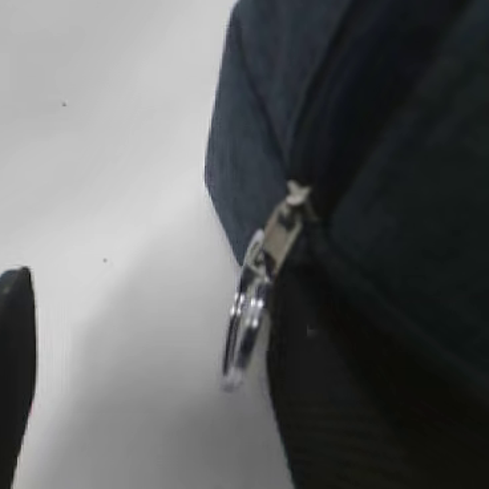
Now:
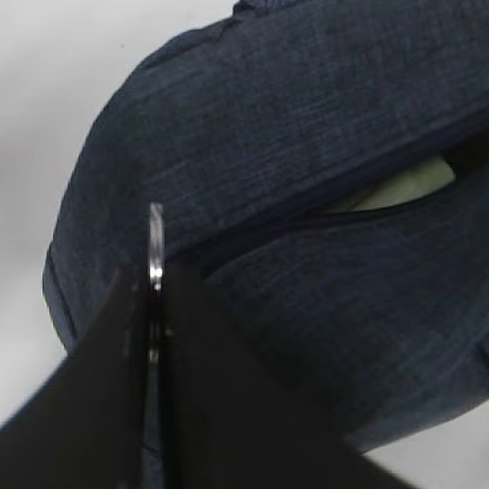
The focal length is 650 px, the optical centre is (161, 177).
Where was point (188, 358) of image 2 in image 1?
on the gripper
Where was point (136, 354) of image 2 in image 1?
on the gripper
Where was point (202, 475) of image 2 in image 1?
on the gripper
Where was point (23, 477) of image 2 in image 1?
on the gripper
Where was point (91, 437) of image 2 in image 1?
on the gripper
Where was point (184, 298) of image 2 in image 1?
on the gripper
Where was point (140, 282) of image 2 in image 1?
on the gripper
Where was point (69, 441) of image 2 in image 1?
on the gripper
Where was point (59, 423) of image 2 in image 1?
on the gripper
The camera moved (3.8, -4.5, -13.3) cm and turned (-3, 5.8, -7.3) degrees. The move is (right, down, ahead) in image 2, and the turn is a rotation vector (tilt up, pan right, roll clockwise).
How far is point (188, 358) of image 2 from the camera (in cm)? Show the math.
Match in image 1: it moves with the camera, so can't triangulate
Depth by eye ≈ 8.7 cm
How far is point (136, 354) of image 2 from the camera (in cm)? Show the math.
Match in image 1: it moves with the camera, so can't triangulate
Depth by eye ≈ 8.9 cm
